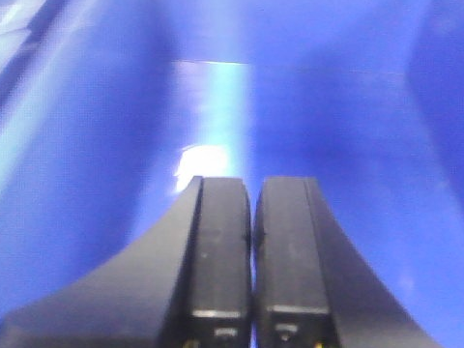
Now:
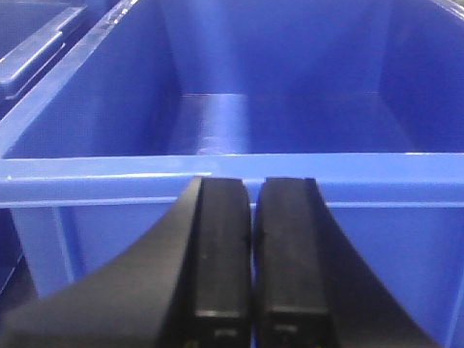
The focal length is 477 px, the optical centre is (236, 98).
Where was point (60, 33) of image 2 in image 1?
[13, 31]
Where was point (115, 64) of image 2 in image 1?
[85, 79]
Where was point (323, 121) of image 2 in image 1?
[334, 114]
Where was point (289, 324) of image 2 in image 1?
on the gripper
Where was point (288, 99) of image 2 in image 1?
[296, 75]
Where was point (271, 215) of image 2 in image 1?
on the gripper
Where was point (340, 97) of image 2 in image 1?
[356, 77]
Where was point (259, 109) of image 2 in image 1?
[262, 89]
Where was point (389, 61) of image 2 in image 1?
[420, 45]
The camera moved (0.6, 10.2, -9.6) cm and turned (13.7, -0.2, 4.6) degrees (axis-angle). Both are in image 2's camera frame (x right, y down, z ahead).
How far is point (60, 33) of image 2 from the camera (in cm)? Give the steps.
Match in image 1: (13, 31)
Lens distortion: small
Without the rotation = (13, 31) rotated by (-13.7, 0.2, -4.6) degrees = (15, 164)
Shift in y = 164 - 33 = 131 px
Pixels from centre = 164 - 98 = 66 px
Depth = (focal length × move down - pixels from centre × move ahead) / shift = (477 × 10.2 - 66 × (-9.6)) / 131 = (4865.4 - (-633.6)) / 131 = 5499 / 131 = 42.0 cm
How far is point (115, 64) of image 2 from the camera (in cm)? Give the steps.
Match in image 1: (85, 79)
Lens distortion: small
Without the rotation = (85, 79) rotated by (-13.7, 0.2, -4.6) degrees = (87, 207)
Shift in y = 207 - 64 = 143 px
Pixels from centre = 207 - 98 = 109 px
Depth = (focal length × move down - pixels from centre × move ahead) / shift = (477 × 10.2 - 109 × (-9.6)) / 143 = (4865.4 - (-1046.4)) / 143 = 5911.8 / 143 = 41.3 cm
